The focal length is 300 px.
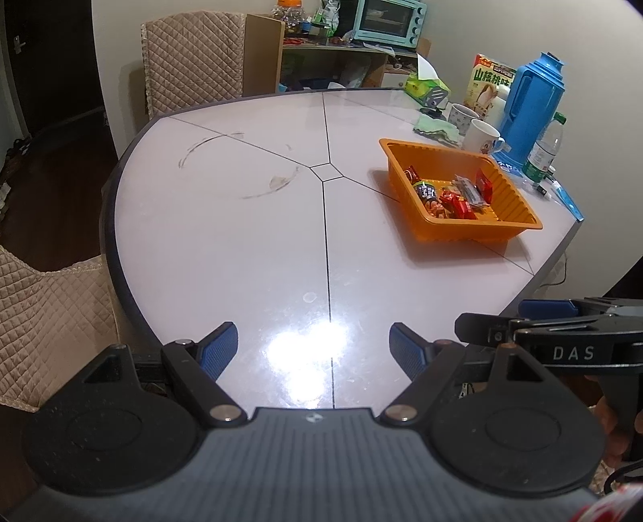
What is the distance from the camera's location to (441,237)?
16.88 inches

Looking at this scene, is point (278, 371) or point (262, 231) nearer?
point (278, 371)

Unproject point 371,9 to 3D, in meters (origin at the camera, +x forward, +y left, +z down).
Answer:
(1.089, -0.282, -1.197)

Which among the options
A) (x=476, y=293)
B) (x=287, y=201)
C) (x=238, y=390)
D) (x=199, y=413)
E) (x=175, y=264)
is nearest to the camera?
(x=199, y=413)

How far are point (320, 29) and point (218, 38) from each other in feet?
1.478

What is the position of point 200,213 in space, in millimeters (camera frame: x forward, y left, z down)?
(417, 166, -59)

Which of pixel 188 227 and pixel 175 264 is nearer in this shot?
pixel 175 264

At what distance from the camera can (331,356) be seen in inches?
12.26

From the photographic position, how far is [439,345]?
9.4 cm

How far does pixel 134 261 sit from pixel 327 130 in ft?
1.565

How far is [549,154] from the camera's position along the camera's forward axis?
1.714 feet

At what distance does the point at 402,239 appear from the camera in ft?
1.438

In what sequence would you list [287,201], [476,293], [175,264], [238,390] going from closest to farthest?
[238,390], [175,264], [476,293], [287,201]

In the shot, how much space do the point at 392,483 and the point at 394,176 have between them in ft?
1.613

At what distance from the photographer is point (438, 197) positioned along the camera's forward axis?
518 millimetres

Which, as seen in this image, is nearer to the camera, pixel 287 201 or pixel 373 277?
pixel 373 277

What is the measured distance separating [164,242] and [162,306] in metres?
0.099

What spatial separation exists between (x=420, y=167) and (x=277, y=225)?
306mm

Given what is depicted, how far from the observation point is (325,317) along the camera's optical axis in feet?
1.119

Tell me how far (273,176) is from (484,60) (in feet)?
2.558

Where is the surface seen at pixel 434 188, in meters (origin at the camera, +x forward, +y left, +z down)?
(0.497, -0.215, -0.116)

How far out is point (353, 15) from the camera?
3.583 feet

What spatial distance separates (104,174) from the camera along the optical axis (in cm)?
151.8
